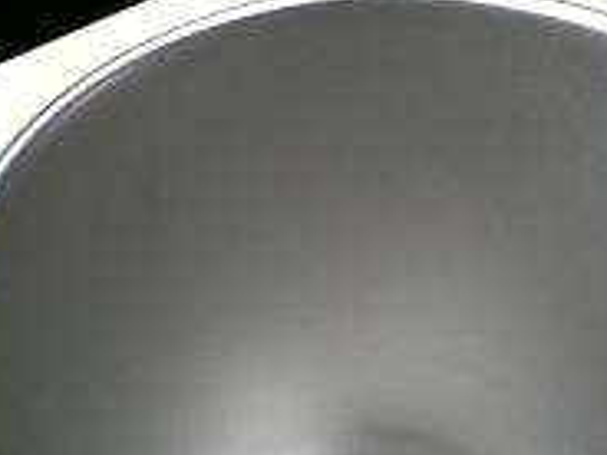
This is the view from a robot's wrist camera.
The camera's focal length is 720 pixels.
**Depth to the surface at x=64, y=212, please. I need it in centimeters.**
7.7

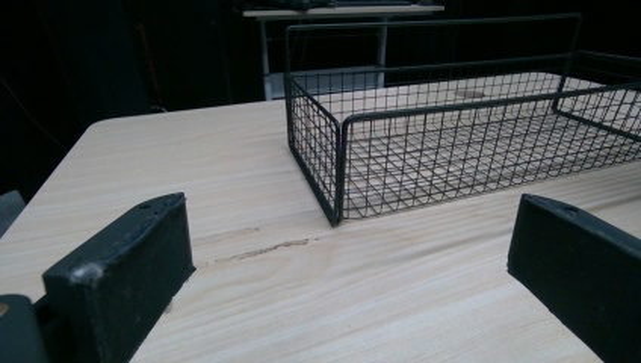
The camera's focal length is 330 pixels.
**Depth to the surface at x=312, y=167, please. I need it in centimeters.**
31.4

